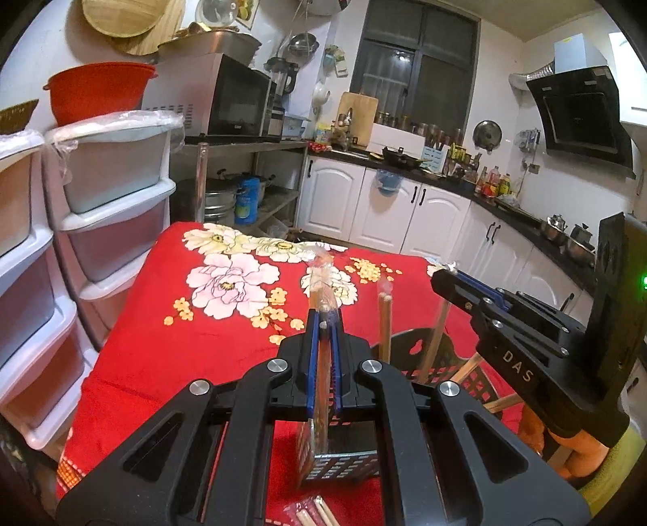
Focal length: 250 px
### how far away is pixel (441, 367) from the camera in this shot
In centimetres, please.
Depth: 19.9 cm.

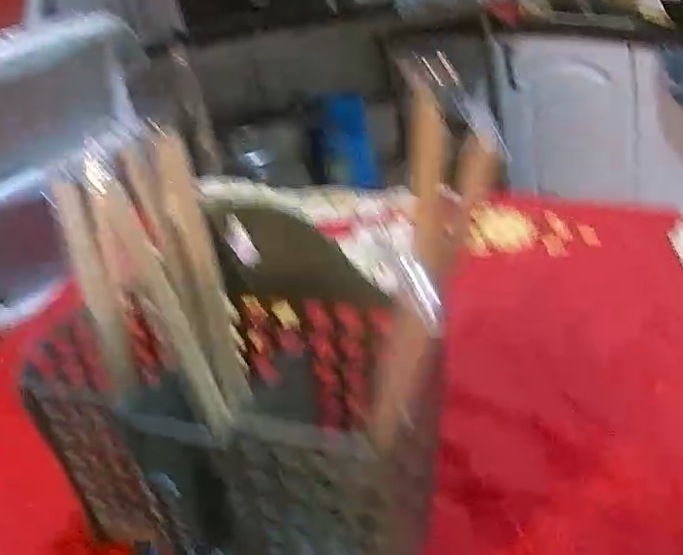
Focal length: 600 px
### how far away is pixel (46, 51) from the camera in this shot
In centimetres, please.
Depth: 64.4 cm.

